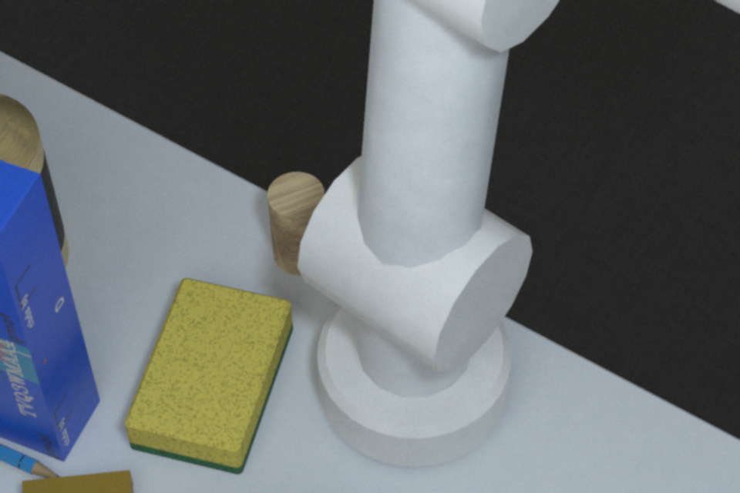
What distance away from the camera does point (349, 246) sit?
782 mm

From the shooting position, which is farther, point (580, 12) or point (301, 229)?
point (580, 12)

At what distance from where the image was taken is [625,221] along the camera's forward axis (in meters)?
1.920

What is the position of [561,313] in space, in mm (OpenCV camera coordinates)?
(194, 68, 1854)

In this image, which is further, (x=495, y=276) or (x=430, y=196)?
(x=495, y=276)

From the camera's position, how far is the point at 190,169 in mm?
976

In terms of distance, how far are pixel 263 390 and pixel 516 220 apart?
1.072m

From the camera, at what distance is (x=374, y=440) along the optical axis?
33.63 inches

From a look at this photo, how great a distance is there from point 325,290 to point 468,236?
0.249ft

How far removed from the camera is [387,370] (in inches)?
33.02

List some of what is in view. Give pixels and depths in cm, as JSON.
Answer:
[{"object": "sponge", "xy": [210, 376], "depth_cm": 87.2}]

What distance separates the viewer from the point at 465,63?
68.1cm

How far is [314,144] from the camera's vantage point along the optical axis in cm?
198.6

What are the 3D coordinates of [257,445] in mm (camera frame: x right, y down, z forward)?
(-54, 95, 878)

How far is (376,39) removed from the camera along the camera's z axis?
0.696 m

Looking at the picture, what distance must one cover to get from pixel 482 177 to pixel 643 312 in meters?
1.137

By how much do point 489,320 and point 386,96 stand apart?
14.6cm

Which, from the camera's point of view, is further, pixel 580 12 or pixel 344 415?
pixel 580 12
